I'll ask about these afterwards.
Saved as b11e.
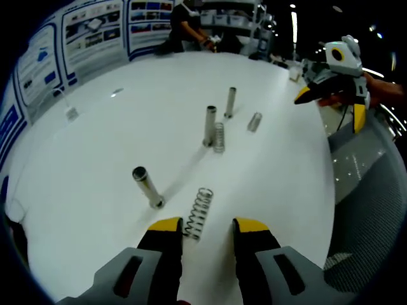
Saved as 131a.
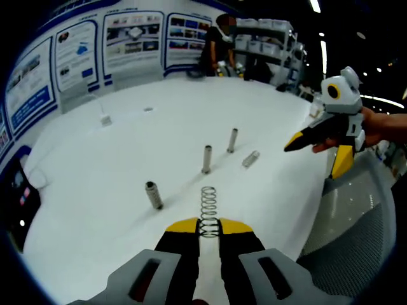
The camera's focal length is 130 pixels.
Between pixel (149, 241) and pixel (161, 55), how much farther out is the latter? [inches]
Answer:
Approximately 59.0 inches
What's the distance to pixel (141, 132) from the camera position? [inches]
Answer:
Approximately 13.4 inches
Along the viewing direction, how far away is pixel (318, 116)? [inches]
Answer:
Approximately 25.2 inches
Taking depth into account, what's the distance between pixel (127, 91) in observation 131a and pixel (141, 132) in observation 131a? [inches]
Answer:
Approximately 25.5 inches
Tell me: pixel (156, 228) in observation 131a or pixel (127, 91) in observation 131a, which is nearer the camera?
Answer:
Pixel (156, 228) in observation 131a
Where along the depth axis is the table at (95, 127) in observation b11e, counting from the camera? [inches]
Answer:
Approximately 8.1 inches
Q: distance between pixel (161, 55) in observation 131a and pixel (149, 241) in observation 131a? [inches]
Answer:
Approximately 94.0 inches
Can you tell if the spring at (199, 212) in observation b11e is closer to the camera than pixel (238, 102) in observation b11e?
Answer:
Yes
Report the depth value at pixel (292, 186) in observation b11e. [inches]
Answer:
Approximately 6.0 inches
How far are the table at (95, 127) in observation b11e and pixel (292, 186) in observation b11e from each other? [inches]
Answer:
Approximately 14.3 inches
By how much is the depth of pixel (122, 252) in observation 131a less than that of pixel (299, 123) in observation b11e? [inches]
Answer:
5.6 inches
